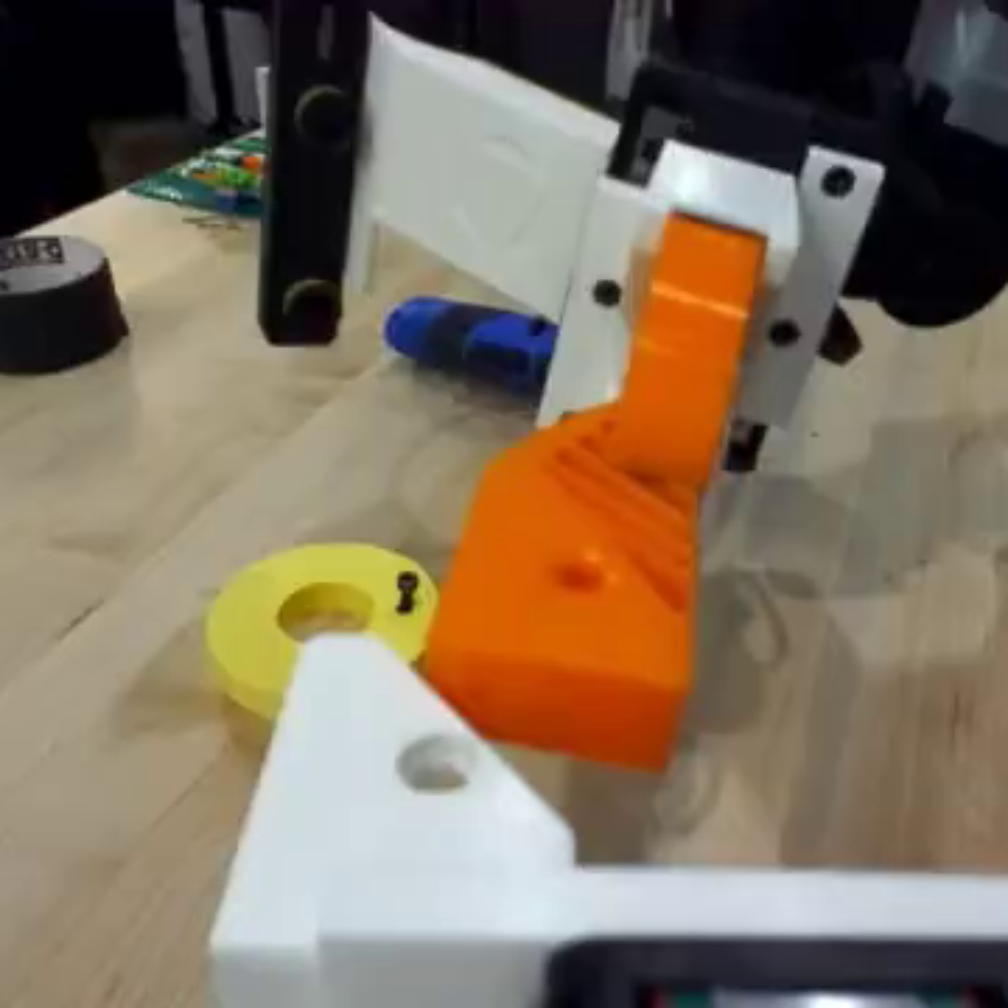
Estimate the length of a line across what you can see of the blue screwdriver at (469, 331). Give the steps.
Real size ≈ 4.3 cm
Opposite edges: (458, 375), (477, 302)
Size in pixels = √((477 - 458)² + (375 - 302)²) = 75 px
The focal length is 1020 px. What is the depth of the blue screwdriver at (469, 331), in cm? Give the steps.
Depth = focal length · real size / size in pixels = 1020 · 4.3 / 75 = 58.5 cm
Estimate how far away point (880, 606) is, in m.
0.439
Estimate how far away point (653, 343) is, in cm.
18.4
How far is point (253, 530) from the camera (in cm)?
46.1
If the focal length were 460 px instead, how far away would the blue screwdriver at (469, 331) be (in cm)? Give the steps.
Depth = focal length · real size / size in pixels = 460 · 4.3 / 75 = 26.4 cm
